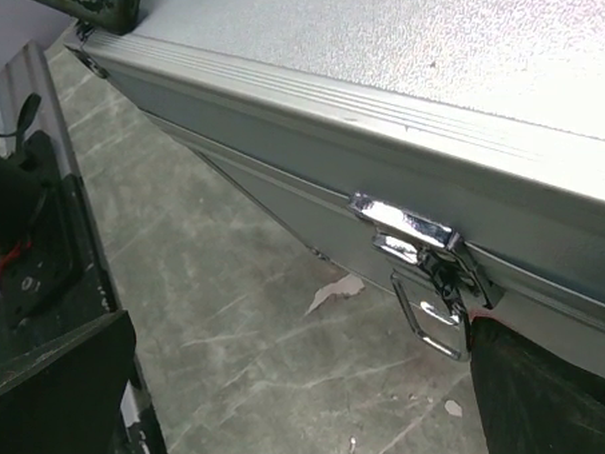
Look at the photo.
### Verify: the spot at (22,131) has smaller depth from the camera than the spot at (3,100). Return a boolean.
True

### Roughly how far is the spot at (500,369) from the spot at (3,100) in the actual scene in cm? Answer in a sentence.
A straight line from the spot at (500,369) to the spot at (3,100) would be 64.9 centimeters long.

### Estimate the camera's range to the spot at (500,369). I need it in cm. Answer in a sentence.
The distance between the lens and the spot at (500,369) is 12.1 centimeters.

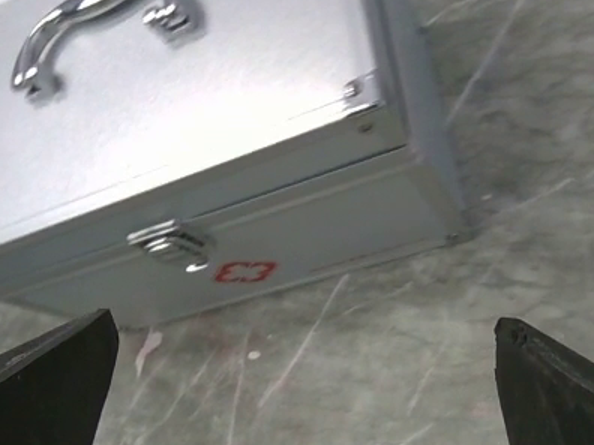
### Verify: the spot at (129,221) has smaller depth from the camera than the spot at (555,23). Return a boolean.
True

### Roughly how far is the spot at (555,23) from the spot at (30,363) in the actual scene in cm? Answer in a sentence.
A straight line from the spot at (555,23) to the spot at (30,363) would be 37.5 centimeters long.

### Estimate the camera's range to the spot at (386,39). I need it in cm. Answer in a sentence.
The distance between the lens and the spot at (386,39) is 25.7 centimeters.

